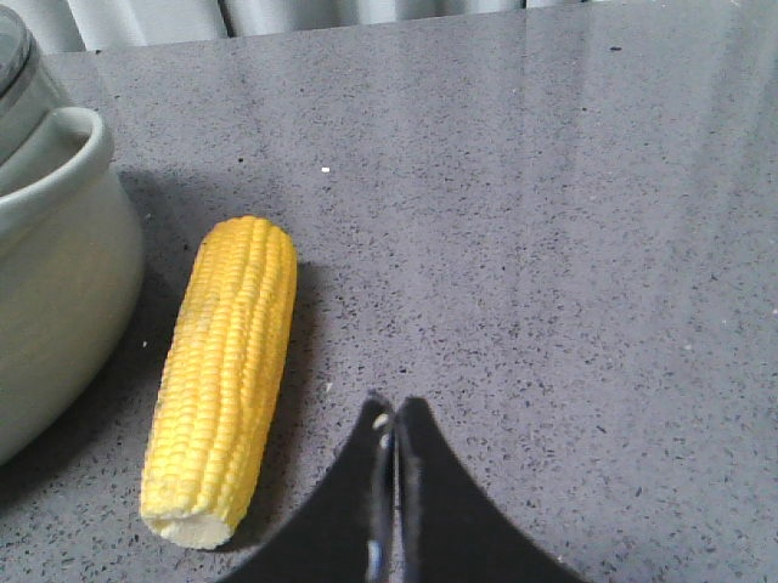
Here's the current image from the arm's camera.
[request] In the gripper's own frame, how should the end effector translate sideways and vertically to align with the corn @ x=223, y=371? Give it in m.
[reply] left: 0.066 metres, down: 0.046 metres
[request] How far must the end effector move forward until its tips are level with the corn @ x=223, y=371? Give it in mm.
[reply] about 110 millimetres
